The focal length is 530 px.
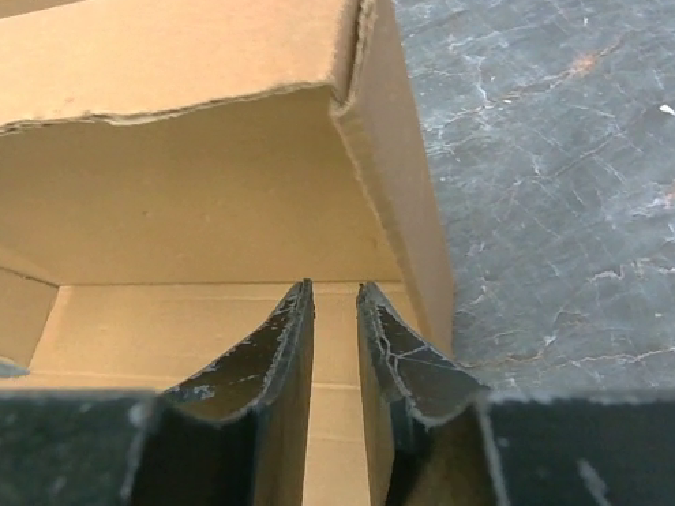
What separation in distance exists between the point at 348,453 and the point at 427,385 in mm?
189

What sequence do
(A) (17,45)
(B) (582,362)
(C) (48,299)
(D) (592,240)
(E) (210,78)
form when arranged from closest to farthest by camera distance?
1. (E) (210,78)
2. (A) (17,45)
3. (B) (582,362)
4. (D) (592,240)
5. (C) (48,299)

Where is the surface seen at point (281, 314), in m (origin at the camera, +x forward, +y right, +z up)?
(0.118, -0.012, -0.013)

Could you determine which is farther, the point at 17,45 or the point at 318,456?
the point at 318,456

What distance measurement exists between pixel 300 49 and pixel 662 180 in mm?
235

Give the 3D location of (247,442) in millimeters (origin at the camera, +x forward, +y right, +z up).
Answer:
(46, -8, -16)

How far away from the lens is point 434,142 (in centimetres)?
32.3

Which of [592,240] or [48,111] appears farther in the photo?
[592,240]

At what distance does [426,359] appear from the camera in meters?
0.091

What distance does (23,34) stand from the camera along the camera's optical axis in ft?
0.526

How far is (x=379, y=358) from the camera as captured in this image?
0.304ft

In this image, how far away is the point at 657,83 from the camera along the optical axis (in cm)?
29.7

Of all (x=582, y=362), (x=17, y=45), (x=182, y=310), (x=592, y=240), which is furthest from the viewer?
(x=182, y=310)

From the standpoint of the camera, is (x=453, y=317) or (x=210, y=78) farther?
(x=453, y=317)

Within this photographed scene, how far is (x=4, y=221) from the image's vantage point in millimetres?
283

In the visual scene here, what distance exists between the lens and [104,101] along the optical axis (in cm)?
12.7

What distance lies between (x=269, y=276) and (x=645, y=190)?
20.4 centimetres

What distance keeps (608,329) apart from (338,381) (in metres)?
0.131

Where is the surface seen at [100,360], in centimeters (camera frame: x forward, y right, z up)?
(31.9, -14.1, -6.4)

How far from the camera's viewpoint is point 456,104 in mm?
332

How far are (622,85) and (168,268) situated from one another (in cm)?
28.4

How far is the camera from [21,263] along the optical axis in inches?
12.98
